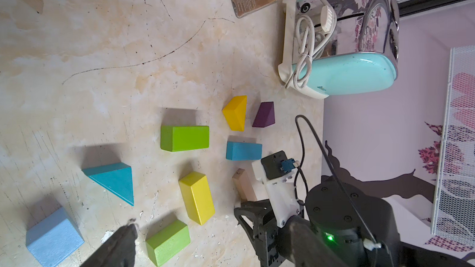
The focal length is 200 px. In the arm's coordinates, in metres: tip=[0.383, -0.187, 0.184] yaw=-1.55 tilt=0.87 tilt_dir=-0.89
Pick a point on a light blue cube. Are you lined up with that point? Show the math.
Light blue cube: pixel (238, 150)
Where the gripper would land if it went straight down: (112, 181)
Gap right in the picture ≈ 0.214 m
Gap up in the picture ≈ 0.014 m
Picture right, in the arm's axes = (cos(yaw), sin(yaw)) = (cos(-1.55), sin(-1.55)) = (0.021, -1.000)
Picture up, in the arm's axes = (-sin(yaw), cos(yaw)) = (1.000, 0.021)
Move = gap right * picture right + gap up * picture up = 0.214 * (0.021, -1.000) + 0.014 * (1.000, 0.021) = (0.018, -0.214) m
New position = tip + move = (0.383, -0.187) + (0.018, -0.214) = (0.401, -0.401) m
Distance to move = sqrt(0.018^2 + (-0.214)^2) = 0.215 m
Lined up (within 0.02 m)? 0.215 >= 0.02, so no
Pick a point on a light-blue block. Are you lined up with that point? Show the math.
Light-blue block: pixel (53, 237)
Where the gripper would land if it went straight down: (112, 181)
Gap right in the picture ≈ -0.045 m
Gap up in the picture ≈ -0.035 m
Picture right, in the arm's axes = (cos(yaw), sin(yaw)) = (cos(-1.55), sin(-1.55)) = (0.021, -1.000)
Picture up, in the arm's axes = (-sin(yaw), cos(yaw)) = (1.000, 0.021)
Move = gap right * picture right + gap up * picture up = -0.045 * (0.021, -1.000) + (-0.035) * (1.000, 0.021) = (-0.036, 0.044) m
New position = tip + move = (0.383, -0.187) + (-0.036, 0.044) = (0.347, -0.143) m
Distance to move = sqrt((-0.036)^2 + 0.044^2) = 0.057 m
Lined up (within 0.02 m)? 0.057 >= 0.02, so no
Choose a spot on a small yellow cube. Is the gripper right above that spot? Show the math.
Small yellow cube: pixel (194, 188)
Where the gripper would land if it went straight down: (112, 181)
Gap right in the picture ≈ 0.104 m
Gap up in the picture ≈ -0.025 m
Picture right, in the arm's axes = (cos(yaw), sin(yaw)) = (cos(-1.55), sin(-1.55)) = (0.021, -1.000)
Picture up, in the arm's axes = (-sin(yaw), cos(yaw)) = (1.000, 0.021)
Move = gap right * picture right + gap up * picture up = 0.104 * (0.021, -1.000) + (-0.025) * (1.000, 0.021) = (-0.023, -0.105) m
New position = tip + move = (0.383, -0.187) + (-0.023, -0.105) = (0.360, -0.292) m
Distance to move = sqrt((-0.023)^2 + (-0.105)^2) = 0.107 m
Lined up (within 0.02 m)? 0.107 >= 0.02, so no
